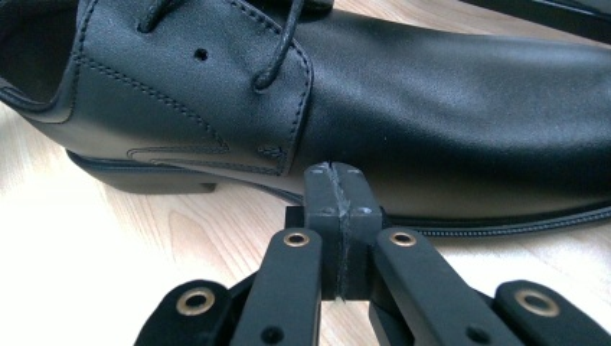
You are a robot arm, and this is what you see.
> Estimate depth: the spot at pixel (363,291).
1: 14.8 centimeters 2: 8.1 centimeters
2
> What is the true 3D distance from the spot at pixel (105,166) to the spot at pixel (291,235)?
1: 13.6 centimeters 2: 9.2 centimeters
1
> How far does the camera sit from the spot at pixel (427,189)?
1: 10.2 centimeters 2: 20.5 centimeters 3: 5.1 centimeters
1
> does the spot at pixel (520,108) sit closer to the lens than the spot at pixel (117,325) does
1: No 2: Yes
2
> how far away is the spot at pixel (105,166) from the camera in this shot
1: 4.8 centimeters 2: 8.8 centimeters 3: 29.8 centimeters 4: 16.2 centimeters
4
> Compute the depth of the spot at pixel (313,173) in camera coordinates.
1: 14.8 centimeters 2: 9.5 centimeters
2
